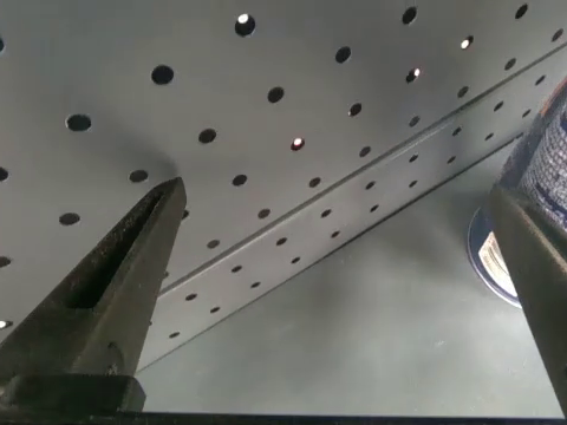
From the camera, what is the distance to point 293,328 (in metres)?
0.196

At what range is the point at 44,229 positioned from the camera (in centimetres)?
11.6

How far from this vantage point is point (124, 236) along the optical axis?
0.097 m

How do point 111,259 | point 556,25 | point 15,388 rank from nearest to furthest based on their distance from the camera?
1. point 15,388
2. point 111,259
3. point 556,25

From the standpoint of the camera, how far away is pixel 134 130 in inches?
4.14

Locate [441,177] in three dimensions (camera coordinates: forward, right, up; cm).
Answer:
(20.2, 8.4, 1.9)

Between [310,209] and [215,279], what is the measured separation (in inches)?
2.08

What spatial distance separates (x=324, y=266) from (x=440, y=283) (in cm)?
5.9

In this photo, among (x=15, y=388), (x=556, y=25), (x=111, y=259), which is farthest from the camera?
(x=556, y=25)

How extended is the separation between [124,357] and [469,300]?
0.159m

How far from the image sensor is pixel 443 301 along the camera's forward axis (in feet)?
0.608

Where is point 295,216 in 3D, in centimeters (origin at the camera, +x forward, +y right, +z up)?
(16.7, 0.6, -0.2)

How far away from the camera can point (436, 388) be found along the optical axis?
170 millimetres

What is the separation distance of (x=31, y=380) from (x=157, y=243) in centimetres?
4.6

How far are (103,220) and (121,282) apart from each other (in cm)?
4.6

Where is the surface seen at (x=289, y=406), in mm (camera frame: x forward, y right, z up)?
(180, 3, -92)

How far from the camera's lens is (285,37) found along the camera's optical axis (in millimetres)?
104

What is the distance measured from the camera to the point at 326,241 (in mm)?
196

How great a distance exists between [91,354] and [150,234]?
3.3cm

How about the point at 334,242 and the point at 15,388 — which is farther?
the point at 334,242

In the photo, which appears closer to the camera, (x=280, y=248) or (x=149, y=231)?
(x=149, y=231)

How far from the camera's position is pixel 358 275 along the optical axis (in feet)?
0.654

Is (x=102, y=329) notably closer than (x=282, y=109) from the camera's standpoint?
Yes
